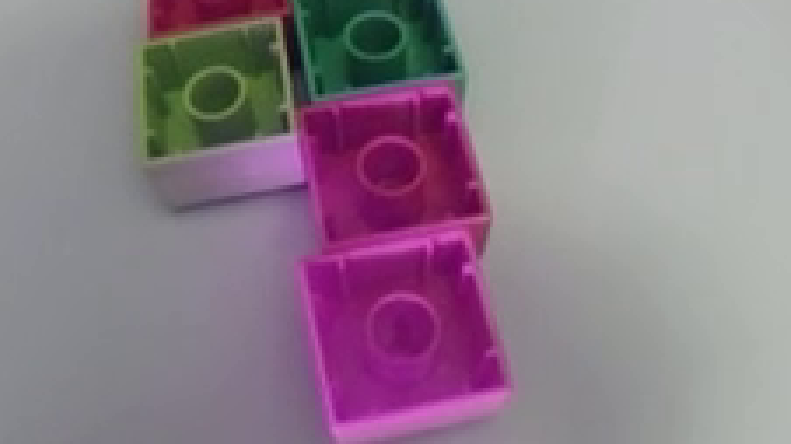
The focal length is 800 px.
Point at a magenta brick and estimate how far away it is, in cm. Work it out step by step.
Location: (407, 347)
Edges: (383, 244), (424, 428)
Size in pixels = √((424 − 383)² + (428 − 244)²) = 189 px
Actual size ≈ 3.4 cm
Distance = focal length × actual size / size in pixels = 800 × 3.4 / 189 = 14.4 cm
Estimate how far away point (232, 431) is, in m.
0.152
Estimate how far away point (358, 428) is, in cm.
13.2
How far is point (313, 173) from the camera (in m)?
0.147
